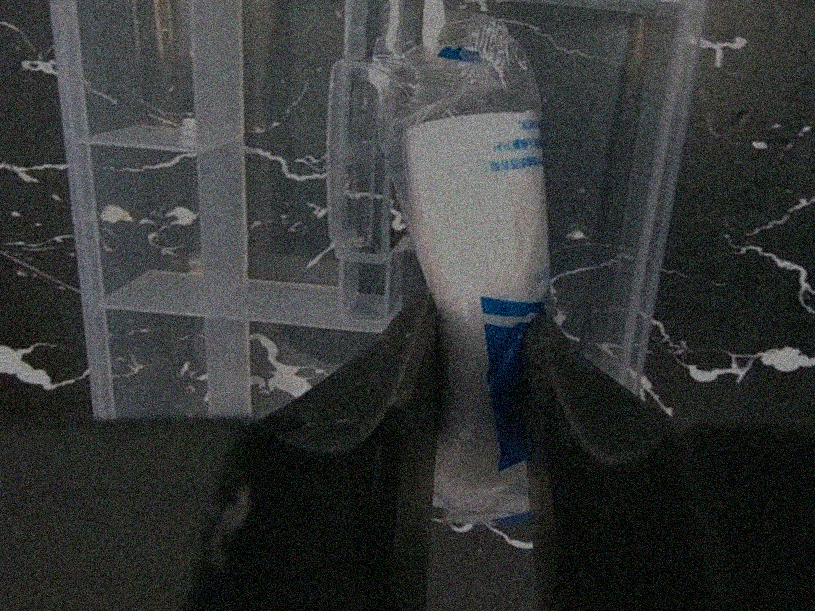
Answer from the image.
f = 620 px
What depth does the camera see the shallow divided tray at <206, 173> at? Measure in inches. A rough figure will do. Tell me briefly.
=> That's 7 in.
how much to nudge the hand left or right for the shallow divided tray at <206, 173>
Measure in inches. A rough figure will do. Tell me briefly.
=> I'd say 3 in to the left.
